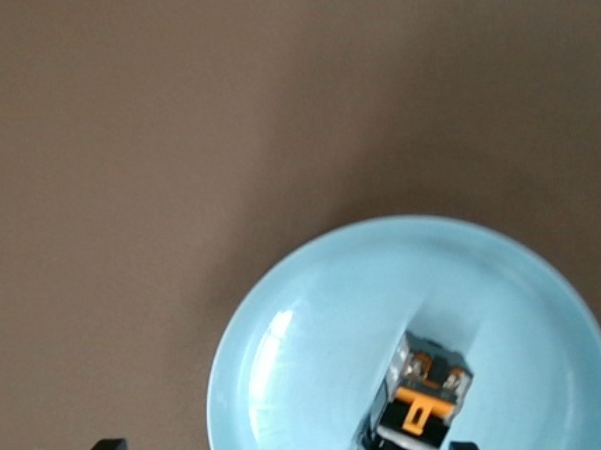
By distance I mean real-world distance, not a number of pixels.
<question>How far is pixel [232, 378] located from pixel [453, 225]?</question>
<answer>It's about 12.3 cm.</answer>
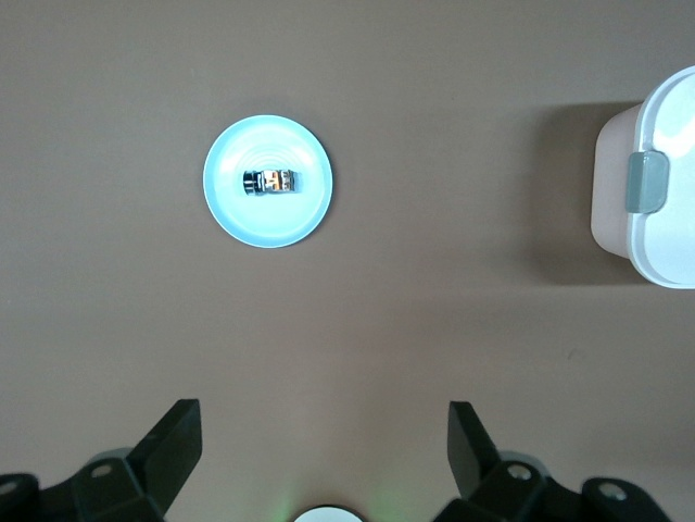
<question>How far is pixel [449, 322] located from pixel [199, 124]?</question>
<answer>It's about 46.7 cm.</answer>
